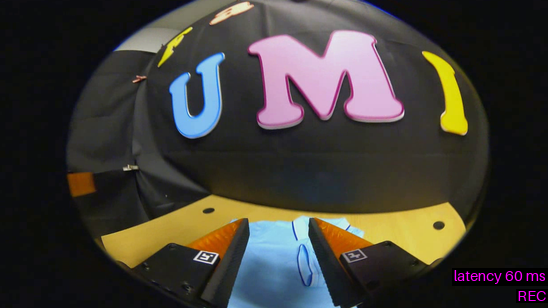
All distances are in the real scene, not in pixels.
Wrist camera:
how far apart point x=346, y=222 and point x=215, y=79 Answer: About 25.0 in
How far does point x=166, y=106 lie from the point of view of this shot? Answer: About 18.8 in
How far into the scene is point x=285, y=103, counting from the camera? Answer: About 12.4 in
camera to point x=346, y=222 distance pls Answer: About 13.8 in
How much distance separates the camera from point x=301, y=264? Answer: About 8.6 in
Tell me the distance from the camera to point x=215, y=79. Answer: About 14.0 in
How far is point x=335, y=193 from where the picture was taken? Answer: About 14.7 in
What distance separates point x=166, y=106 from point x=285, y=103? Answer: About 21.5 in
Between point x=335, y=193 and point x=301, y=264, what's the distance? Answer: About 9.5 in
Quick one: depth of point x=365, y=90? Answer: About 9.6 in
